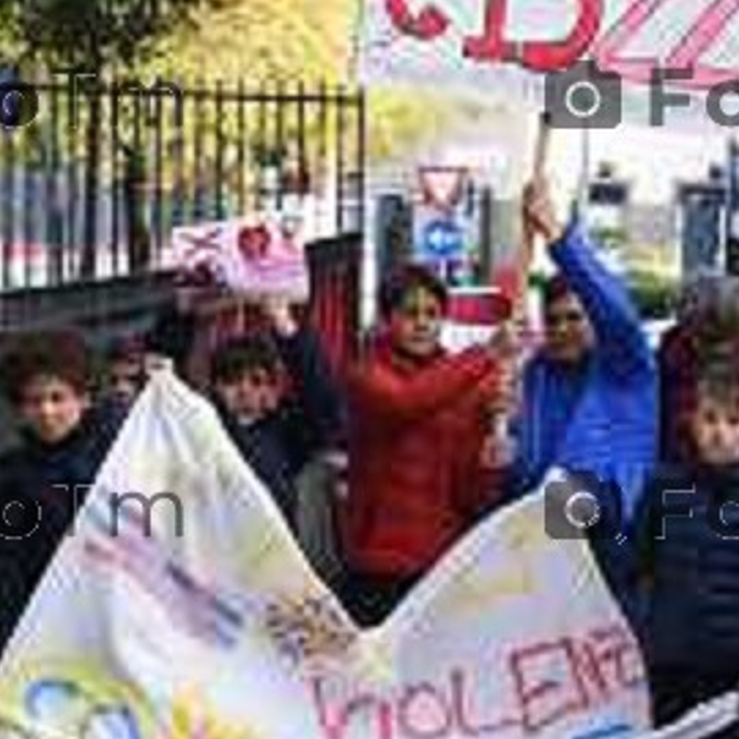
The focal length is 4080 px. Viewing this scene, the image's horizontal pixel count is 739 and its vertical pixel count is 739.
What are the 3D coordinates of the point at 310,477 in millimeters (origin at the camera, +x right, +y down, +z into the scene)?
(-251, 462, 17437)

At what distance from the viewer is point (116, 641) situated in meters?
9.94

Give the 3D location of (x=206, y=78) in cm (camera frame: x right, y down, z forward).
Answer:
(-118, -211, 2956)

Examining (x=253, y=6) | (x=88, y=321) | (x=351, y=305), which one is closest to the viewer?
(x=88, y=321)

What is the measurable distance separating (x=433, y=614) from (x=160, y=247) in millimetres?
7473

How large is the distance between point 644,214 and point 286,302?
53468mm

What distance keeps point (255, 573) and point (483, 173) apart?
28.4 m

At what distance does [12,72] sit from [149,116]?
2.56 m

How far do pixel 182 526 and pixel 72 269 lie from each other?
8070 millimetres

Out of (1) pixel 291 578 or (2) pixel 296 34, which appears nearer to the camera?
(1) pixel 291 578

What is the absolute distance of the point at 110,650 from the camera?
9944mm

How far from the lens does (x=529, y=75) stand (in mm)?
10643

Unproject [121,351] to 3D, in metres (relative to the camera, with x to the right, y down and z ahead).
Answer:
(-0.81, -0.06, 13.33)

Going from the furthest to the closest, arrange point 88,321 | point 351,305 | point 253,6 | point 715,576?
point 253,6 > point 351,305 > point 88,321 > point 715,576

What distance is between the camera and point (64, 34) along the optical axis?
2284 centimetres

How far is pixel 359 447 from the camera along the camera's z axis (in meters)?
10.5

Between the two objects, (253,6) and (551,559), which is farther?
(253,6)

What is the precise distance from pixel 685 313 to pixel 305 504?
4.95 meters

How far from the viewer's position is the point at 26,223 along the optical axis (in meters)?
15.5

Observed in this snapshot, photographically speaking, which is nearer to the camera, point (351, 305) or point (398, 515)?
point (398, 515)

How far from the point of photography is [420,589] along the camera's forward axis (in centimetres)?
1026

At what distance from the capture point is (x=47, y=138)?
15.1 m

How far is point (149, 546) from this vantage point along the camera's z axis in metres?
10.1
